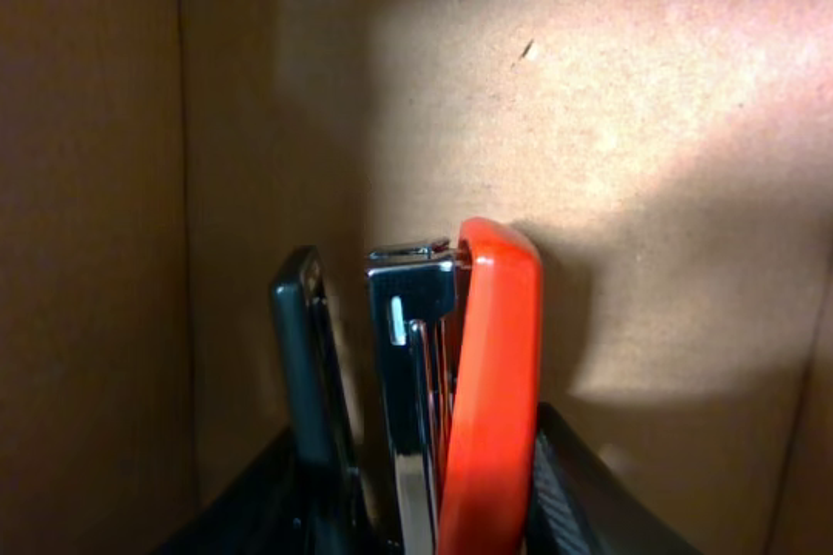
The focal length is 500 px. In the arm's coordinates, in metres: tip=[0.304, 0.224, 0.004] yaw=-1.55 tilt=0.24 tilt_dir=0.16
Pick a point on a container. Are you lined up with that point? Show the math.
Container: pixel (661, 184)
Where the gripper would land: (407, 458)
Error right in the image ~ 0.048 m
Error up in the image ~ 0.052 m
Image right, in the arm's axes = (cos(yaw), sin(yaw)) = (cos(-1.55), sin(-1.55)) = (0.021, -1.000)
Image up, in the arm's axes = (-sin(yaw), cos(yaw)) = (1.000, 0.021)
Move = error right * image right + error up * image up = 0.048 * (0.021, -1.000) + 0.052 * (1.000, 0.021) = (0.053, -0.047) m
Goal = tip + move = (0.304, 0.224) + (0.053, -0.047) = (0.357, 0.177) m
Distance to move = sqrt(0.053**2 + (-0.047)**2) = 0.071 m
Lined up (within 0.02 m)? 0.071 >= 0.02, so no
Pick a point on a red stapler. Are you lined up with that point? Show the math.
Red stapler: pixel (489, 384)
Where the gripper would land: (407, 458)
Error right in the image ~ 0.012 m
Error up in the image ~ 0.022 m
Image right, in the arm's axes = (cos(yaw), sin(yaw)) = (cos(-1.55), sin(-1.55)) = (0.021, -1.000)
Image up, in the arm's axes = (-sin(yaw), cos(yaw)) = (1.000, 0.021)
Move = error right * image right + error up * image up = 0.012 * (0.021, -1.000) + 0.022 * (1.000, 0.021) = (0.022, -0.012) m
Goal = tip + move = (0.304, 0.224) + (0.022, -0.012) = (0.326, 0.212) m
Distance to move = sqrt(0.022**2 + (-0.012)**2) = 0.025 m
Lined up (within 0.02 m)? 0.025 >= 0.02, so no
